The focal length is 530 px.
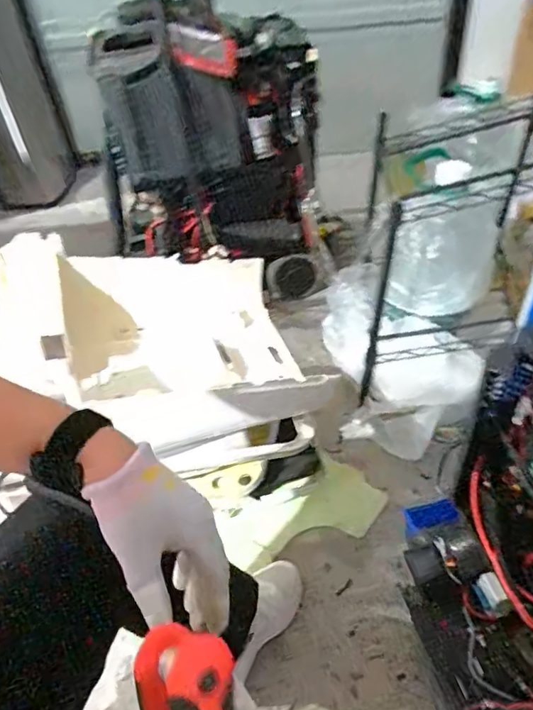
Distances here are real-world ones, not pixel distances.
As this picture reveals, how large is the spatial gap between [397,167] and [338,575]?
887mm

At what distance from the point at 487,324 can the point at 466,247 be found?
15.9 centimetres

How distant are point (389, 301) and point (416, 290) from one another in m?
0.057

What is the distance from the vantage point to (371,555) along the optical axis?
0.924 meters

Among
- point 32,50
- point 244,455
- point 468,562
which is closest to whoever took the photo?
point 468,562

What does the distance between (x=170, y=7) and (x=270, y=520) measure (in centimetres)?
106.9

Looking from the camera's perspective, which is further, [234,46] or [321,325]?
[321,325]

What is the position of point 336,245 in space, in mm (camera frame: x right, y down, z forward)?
(216, -299, 1648)

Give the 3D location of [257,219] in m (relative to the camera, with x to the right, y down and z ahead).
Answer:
(-0.015, -0.318, 1.412)

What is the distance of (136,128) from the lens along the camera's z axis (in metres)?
1.322

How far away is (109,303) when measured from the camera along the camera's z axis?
1.055 m

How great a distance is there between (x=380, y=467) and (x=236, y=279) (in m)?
0.507

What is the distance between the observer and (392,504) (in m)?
1.035

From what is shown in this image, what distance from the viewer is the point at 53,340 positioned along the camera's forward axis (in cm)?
92.0

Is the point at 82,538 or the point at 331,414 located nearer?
the point at 82,538

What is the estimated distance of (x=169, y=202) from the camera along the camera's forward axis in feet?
4.535

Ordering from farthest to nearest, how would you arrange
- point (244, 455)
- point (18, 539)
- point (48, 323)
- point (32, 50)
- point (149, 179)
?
point (32, 50) → point (149, 179) → point (48, 323) → point (244, 455) → point (18, 539)

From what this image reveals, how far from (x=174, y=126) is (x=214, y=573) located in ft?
3.730

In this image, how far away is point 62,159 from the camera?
2575mm

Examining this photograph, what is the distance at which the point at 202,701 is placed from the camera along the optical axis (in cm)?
19.5

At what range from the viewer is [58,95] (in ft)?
7.668

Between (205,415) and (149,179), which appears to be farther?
(149,179)

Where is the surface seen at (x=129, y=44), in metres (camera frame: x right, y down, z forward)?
(-0.302, -0.670, 1.337)
